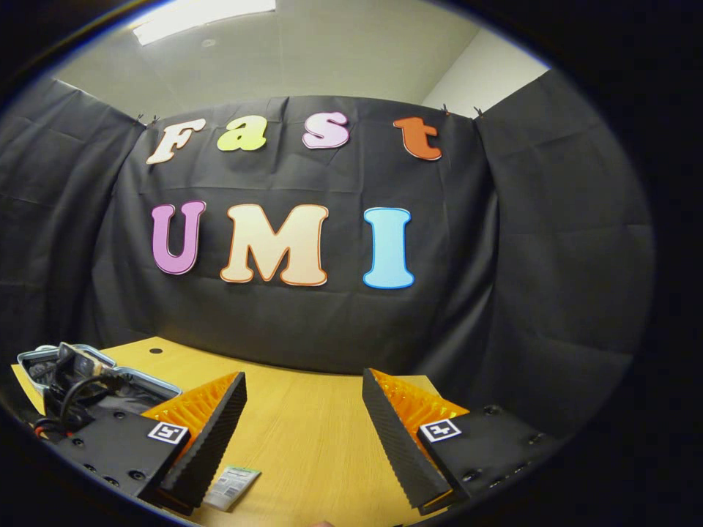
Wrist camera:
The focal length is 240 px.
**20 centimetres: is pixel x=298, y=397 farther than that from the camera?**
yes

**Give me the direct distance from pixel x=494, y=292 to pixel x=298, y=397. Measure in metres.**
0.847 metres

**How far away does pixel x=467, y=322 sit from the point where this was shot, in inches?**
32.7 inches

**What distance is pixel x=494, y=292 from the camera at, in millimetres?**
837 millimetres

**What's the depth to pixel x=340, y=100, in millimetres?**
858 millimetres

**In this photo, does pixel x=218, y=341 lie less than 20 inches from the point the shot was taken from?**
no

